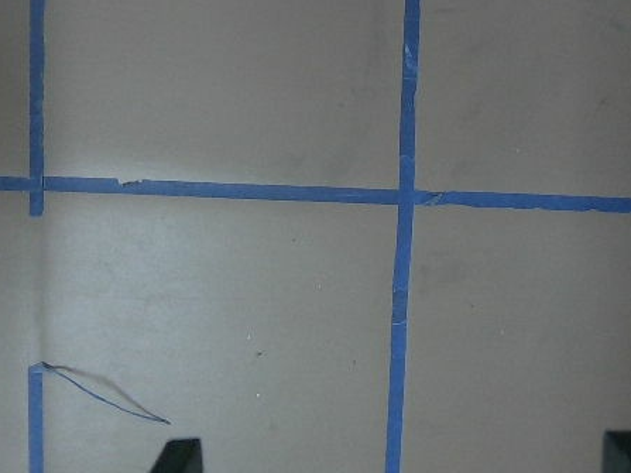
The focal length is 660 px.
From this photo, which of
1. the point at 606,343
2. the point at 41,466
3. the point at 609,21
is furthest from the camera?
the point at 41,466

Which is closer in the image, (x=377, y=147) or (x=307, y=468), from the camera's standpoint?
(x=377, y=147)

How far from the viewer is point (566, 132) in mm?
418

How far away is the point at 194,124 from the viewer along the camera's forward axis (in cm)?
43.6

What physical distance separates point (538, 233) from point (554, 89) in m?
0.094

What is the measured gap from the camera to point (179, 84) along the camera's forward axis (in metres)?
0.433

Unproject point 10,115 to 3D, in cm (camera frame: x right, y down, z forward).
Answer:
(-20.2, -8.1, 44.4)

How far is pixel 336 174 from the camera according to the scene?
43.3 centimetres

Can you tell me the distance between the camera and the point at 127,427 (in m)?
0.466

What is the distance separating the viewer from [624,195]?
0.420m

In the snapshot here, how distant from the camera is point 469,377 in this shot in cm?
44.4

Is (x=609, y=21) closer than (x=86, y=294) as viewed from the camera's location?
Yes

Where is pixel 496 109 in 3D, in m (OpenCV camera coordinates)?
(0.118, -0.083, 0.420)

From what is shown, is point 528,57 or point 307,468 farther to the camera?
point 307,468

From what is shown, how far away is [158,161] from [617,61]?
306 millimetres

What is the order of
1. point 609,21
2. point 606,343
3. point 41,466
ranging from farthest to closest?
point 41,466
point 606,343
point 609,21

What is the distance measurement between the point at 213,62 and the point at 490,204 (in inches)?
8.02

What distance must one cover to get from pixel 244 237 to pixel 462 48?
7.44 inches

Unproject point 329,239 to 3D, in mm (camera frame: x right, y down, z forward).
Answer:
(9, 2, 439)

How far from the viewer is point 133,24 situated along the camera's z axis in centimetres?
43.0

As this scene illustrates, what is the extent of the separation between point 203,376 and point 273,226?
0.114 m

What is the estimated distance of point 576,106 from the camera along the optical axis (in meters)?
0.415

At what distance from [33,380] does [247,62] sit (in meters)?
0.263
